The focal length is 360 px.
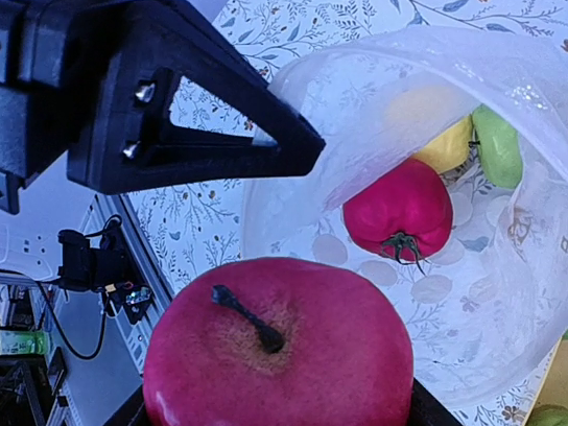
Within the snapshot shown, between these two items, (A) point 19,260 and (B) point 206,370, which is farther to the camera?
(A) point 19,260

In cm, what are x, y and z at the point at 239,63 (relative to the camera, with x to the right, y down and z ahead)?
(-1.4, -4.9, 10.8)

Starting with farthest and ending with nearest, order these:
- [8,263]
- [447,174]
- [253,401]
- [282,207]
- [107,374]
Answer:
1. [107,374]
2. [8,263]
3. [447,174]
4. [282,207]
5. [253,401]

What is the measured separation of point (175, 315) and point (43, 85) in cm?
6.5

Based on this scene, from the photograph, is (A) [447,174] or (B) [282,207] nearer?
(B) [282,207]

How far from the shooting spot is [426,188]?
0.220m

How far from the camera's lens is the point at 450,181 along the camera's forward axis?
0.952 ft

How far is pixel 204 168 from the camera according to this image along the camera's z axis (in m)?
0.120

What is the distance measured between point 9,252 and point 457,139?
0.492 m

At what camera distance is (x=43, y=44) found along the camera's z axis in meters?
0.061

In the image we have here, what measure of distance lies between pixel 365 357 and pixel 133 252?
54.9 centimetres

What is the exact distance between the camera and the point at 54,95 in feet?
0.248

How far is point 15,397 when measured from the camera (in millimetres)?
2436

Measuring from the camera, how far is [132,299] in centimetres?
51.2

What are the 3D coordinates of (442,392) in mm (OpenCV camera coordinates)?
(138, 155, 261)

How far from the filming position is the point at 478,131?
0.725ft

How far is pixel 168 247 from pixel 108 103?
0.433 metres

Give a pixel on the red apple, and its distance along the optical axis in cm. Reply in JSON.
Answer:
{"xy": [274, 374], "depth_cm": 6.8}
